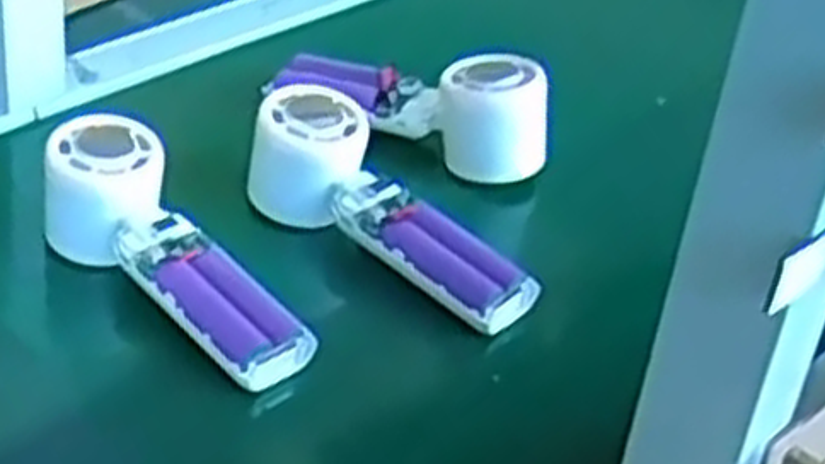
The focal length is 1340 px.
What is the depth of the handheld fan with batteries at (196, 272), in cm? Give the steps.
Edge pixels: (54, 128), (261, 392)
Actual size ≈ 15.8 cm
Size in pixels = √((261 − 54)² + (392 − 128)²) = 335 px
Depth = focal length × actual size ÷ size in pixels = 1340 × 15.8 ÷ 335 = 63.2 cm
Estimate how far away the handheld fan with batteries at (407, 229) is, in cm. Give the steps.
Edge pixels: (254, 131), (541, 286)
Actual size ≈ 16.2 cm
Size in pixels = √((541 − 254)² + (286 − 131)²) = 326 px
Depth = focal length × actual size ÷ size in pixels = 1340 × 16.2 ÷ 326 = 66.6 cm
